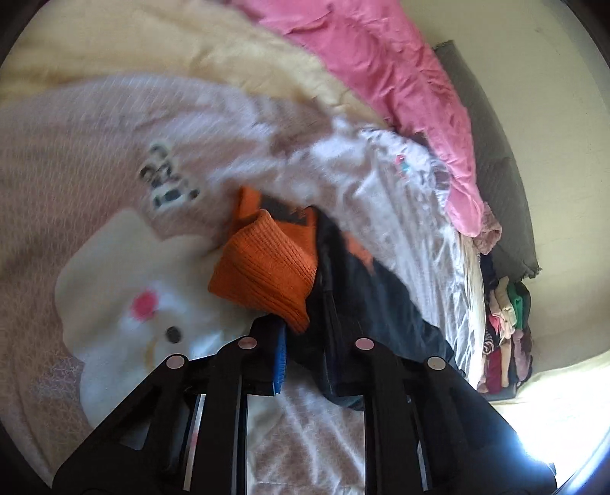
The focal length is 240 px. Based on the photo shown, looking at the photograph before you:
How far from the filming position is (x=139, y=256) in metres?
0.078

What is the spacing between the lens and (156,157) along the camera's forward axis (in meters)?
0.095

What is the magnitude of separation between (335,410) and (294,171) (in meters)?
0.177

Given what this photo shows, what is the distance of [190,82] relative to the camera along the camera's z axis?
120mm

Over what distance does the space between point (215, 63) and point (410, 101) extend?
0.470 metres

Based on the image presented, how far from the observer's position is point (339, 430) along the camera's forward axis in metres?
0.126

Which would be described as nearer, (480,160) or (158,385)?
(158,385)

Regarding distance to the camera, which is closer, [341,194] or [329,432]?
[329,432]

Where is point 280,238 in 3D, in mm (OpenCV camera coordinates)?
(-11, -2, 103)

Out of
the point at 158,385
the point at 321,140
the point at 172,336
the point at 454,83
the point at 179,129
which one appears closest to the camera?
the point at 158,385

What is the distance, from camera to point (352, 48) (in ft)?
1.068

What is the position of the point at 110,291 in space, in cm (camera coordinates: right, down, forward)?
(-7.4, 1.9, 6.5)

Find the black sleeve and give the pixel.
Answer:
(366,301)

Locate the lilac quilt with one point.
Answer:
(95, 152)

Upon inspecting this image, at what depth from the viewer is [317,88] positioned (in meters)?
0.265

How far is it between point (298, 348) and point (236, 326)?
3.2 centimetres

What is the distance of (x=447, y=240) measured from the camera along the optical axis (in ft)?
1.549

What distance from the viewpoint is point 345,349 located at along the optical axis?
79mm

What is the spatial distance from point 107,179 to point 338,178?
0.586 feet
